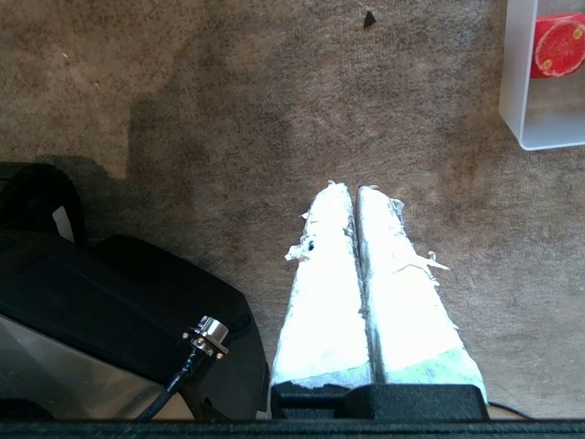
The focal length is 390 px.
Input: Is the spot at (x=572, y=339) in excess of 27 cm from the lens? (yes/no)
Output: yes
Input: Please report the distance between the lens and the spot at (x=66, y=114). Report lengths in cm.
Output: 43.9 cm
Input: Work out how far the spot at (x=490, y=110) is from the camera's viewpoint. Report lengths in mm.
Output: 391 mm
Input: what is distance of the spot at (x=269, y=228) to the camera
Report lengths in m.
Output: 0.482 m
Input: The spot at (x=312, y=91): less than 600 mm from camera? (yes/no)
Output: yes
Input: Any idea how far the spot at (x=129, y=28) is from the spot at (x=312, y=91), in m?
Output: 0.188 m
